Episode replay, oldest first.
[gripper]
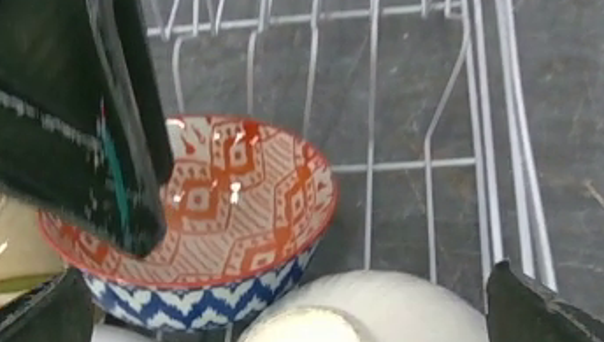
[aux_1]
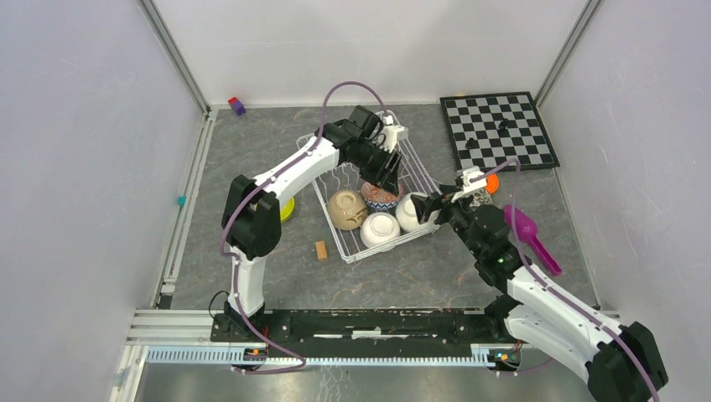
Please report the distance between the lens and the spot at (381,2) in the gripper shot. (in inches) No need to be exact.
18 in

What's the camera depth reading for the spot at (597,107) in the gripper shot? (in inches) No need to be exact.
15 in

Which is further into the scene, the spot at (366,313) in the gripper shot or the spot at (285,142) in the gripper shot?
the spot at (285,142) in the gripper shot

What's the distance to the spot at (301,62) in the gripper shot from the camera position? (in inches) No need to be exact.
18 in

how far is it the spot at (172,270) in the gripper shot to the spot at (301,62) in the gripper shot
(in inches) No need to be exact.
7 in

